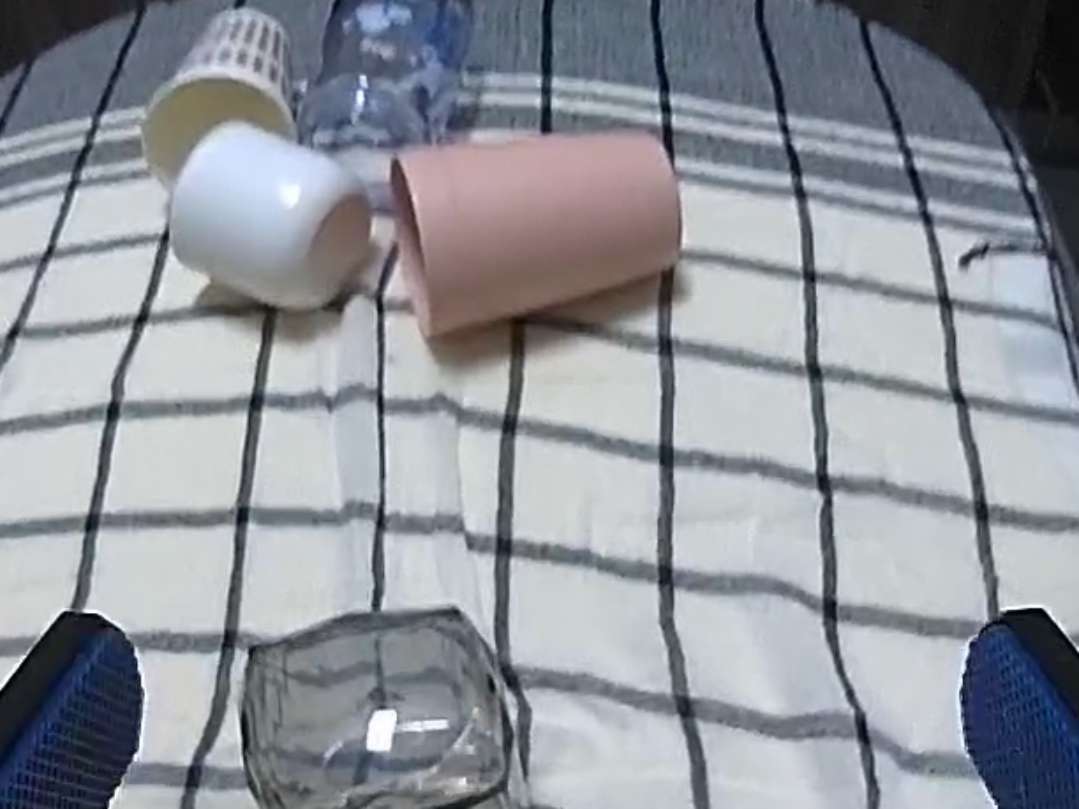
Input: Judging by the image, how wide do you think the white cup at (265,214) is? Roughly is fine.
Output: 8 centimetres
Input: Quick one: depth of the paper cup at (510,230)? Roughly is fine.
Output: 41 centimetres
